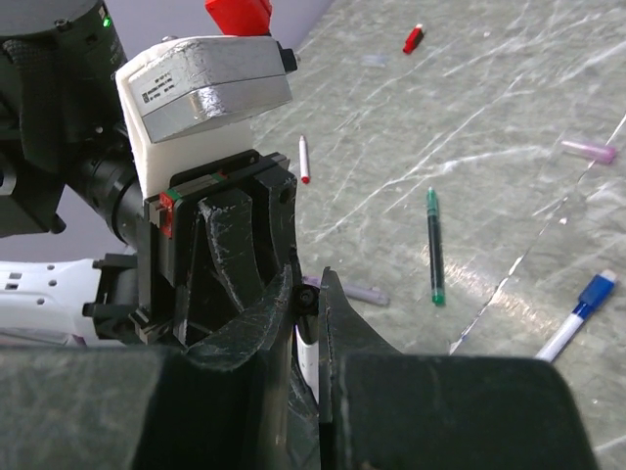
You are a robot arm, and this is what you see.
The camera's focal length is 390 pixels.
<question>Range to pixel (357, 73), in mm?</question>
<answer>approx. 538 millimetres</answer>
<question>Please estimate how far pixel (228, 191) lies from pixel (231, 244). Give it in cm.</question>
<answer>approx. 2.2 centimetres</answer>
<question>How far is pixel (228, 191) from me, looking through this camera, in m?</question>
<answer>approx. 0.161 metres</answer>
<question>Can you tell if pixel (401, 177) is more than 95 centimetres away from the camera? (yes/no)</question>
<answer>no</answer>
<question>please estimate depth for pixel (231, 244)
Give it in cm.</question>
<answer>approx. 16.0 centimetres</answer>
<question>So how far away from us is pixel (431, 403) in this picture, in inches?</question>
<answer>approx. 1.2 inches</answer>
